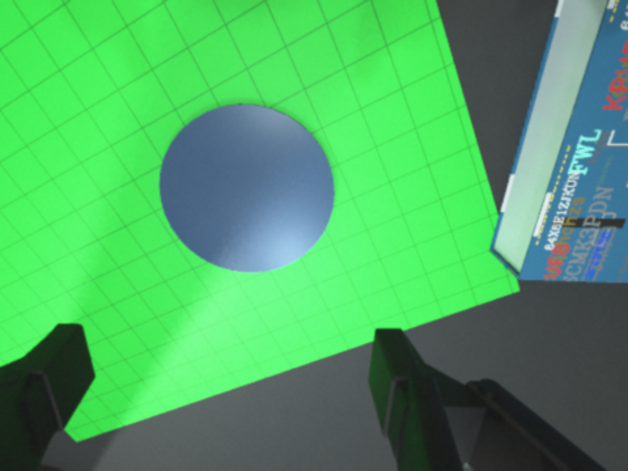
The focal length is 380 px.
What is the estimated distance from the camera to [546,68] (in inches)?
7.68

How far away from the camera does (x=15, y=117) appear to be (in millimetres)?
190

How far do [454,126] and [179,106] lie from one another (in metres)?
0.145

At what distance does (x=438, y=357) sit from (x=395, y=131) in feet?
0.530

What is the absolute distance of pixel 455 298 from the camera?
0.829 feet

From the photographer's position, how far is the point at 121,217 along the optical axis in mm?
218

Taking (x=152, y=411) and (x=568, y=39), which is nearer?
(x=568, y=39)

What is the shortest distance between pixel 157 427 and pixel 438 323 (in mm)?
234

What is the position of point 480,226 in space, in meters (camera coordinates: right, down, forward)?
(0.096, -0.005, 0.232)

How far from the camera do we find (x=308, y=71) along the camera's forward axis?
0.191 metres

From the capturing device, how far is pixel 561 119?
184 millimetres

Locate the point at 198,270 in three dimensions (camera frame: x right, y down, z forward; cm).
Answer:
(-7.5, 2.2, 23.6)

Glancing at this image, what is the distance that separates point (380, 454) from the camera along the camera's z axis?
0.315 meters

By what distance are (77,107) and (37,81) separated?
2.3 cm

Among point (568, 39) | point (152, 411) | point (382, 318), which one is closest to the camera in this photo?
point (568, 39)

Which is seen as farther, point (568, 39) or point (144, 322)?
point (144, 322)

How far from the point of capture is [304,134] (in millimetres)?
200
